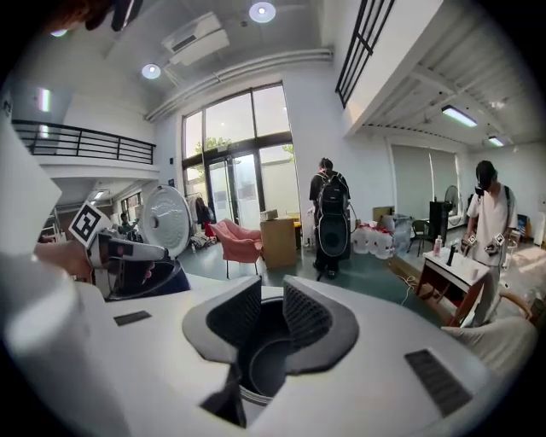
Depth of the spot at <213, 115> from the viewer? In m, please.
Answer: 3.20m
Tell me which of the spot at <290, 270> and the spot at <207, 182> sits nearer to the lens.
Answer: The spot at <290, 270>
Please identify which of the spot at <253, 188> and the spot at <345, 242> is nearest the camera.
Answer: The spot at <345, 242>
